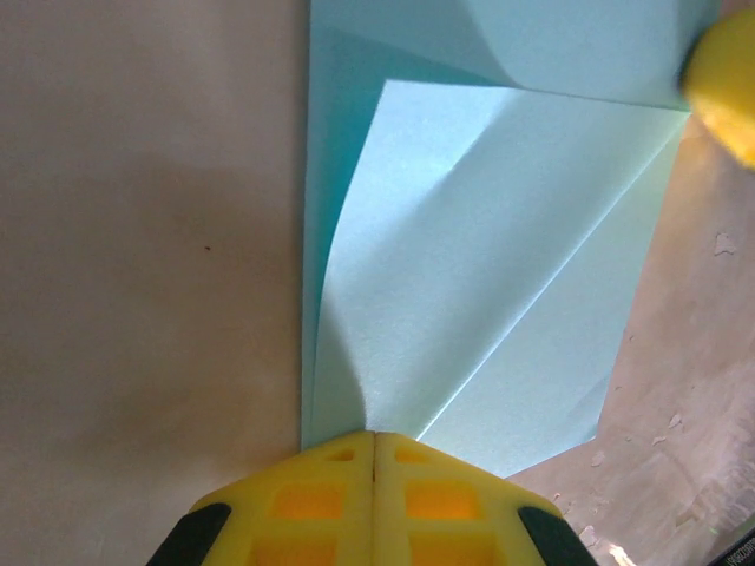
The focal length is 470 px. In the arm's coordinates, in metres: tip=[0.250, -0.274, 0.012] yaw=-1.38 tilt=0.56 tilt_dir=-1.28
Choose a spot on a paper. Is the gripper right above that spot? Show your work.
Paper: pixel (497, 258)
Spot straight below the gripper: (371, 453)
Error right in the image ≈ 0.029 m
Error up in the image ≈ 0.037 m
Image right, in the arm's axes = (cos(yaw), sin(yaw)) = (cos(-1.38), sin(-1.38)) = (0.190, -0.982)
Image up, in the arm's axes = (-sin(yaw), cos(yaw)) = (0.982, 0.190)
Move = error right × image right + error up × image up = 0.029 × (0.190, -0.982) + 0.037 × (0.982, 0.190) = (0.042, -0.021) m
Target = tip + move = (0.250, -0.274) + (0.042, -0.021) = (0.292, -0.295) m
Length of the move = √(0.042² + (-0.021)²) = 0.047 m
Lined up (within 0.02 m)? 0.047 ≥ 0.02, so no
